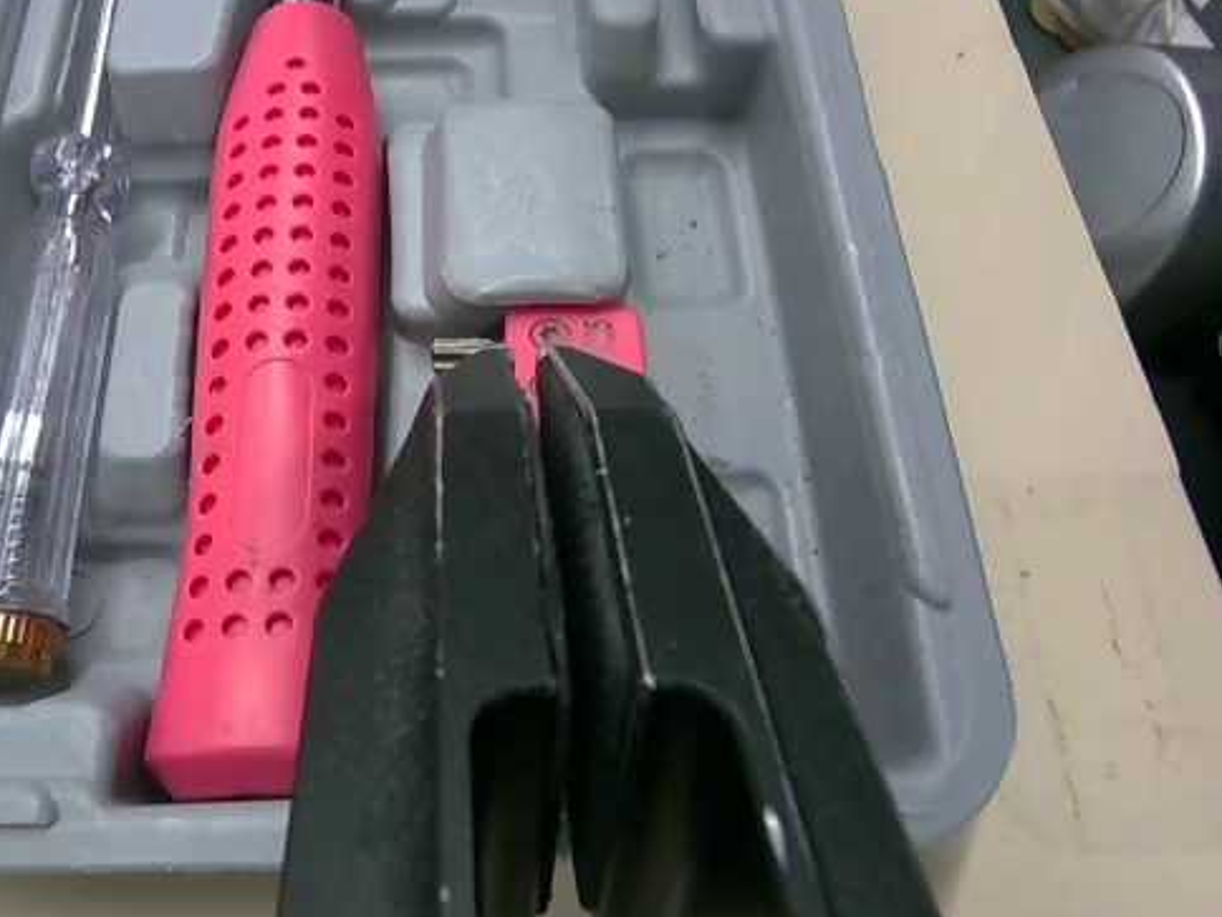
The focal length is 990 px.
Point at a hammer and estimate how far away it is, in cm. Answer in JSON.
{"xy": [261, 445], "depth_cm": 10.5}
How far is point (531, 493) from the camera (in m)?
0.071
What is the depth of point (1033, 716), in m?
0.106
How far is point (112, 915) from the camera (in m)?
0.100
